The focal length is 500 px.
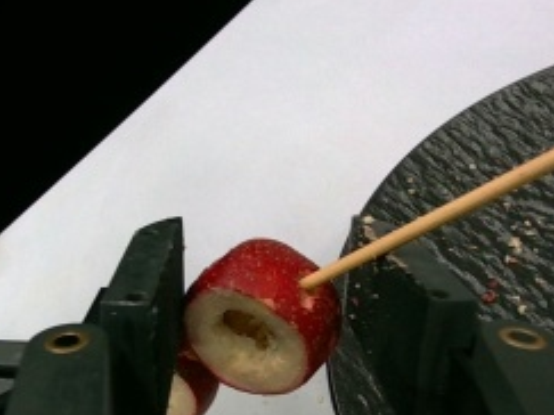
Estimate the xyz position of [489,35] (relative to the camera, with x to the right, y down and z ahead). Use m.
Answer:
(0.113, -0.093, 0.282)

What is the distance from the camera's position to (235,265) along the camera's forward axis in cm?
8.7

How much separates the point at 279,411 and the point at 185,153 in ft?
0.73

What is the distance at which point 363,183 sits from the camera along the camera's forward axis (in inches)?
9.92

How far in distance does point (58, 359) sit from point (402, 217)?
16.1 centimetres

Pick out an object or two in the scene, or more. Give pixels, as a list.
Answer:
- skewer (525, 165)

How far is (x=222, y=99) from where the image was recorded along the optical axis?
0.40 m

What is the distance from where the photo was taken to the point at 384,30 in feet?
1.12

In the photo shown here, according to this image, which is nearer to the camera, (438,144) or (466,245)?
(466,245)

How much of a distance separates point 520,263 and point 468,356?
117 millimetres

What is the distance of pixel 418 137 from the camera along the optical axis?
255mm

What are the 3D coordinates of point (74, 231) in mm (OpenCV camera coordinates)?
(-160, 19, 378)

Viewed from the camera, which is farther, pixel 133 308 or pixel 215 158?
pixel 215 158

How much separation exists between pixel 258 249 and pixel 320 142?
0.21 metres

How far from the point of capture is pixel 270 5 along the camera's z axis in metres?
0.48

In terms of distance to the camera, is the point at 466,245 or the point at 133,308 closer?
the point at 133,308

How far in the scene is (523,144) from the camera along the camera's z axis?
0.654 feet

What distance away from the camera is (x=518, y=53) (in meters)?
0.26
